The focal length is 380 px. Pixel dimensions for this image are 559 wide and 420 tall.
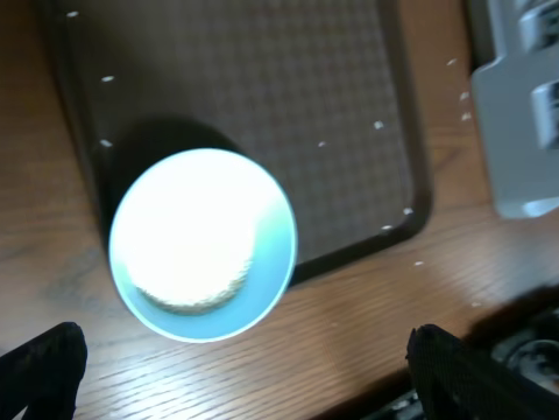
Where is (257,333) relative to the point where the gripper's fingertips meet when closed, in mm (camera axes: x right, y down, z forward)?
(-10, 65, 207)

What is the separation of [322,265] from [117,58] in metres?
0.224

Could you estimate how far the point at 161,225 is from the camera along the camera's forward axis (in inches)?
9.81

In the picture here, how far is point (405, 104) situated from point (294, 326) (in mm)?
235

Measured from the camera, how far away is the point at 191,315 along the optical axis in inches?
9.96

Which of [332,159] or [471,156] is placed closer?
[332,159]

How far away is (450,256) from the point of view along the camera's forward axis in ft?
1.358

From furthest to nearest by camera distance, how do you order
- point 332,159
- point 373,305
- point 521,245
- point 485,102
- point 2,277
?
point 521,245
point 485,102
point 373,305
point 332,159
point 2,277

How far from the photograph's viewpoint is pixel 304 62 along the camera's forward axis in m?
0.323

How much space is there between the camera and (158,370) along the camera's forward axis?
0.264 meters

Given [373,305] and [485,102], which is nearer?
[373,305]

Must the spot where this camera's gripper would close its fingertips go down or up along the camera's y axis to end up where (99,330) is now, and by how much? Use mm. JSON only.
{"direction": "down", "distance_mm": 47}

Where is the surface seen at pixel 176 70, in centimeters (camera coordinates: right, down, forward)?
(-7.5, -10.1, 27.0)

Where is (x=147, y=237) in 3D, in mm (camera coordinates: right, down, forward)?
(-87, 18, 243)

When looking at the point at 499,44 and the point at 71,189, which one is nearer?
the point at 71,189

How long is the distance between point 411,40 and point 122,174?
0.314 meters

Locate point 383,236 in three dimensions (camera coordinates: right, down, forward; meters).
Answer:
(0.097, 0.025, 0.364)

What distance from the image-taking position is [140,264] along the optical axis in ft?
0.788

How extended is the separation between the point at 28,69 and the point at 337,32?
24.9 cm

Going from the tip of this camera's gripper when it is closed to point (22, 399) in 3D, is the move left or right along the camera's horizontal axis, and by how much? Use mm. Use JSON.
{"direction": "left", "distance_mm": 40}

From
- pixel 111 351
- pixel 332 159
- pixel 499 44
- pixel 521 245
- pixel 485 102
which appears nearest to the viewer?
pixel 111 351

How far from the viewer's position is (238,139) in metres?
0.292

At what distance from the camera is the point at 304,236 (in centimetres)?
32.0

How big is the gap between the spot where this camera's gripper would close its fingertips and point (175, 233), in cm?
17.3

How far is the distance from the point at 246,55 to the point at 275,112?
50 millimetres

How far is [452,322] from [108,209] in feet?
1.191

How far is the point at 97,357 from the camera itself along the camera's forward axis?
24.4 cm
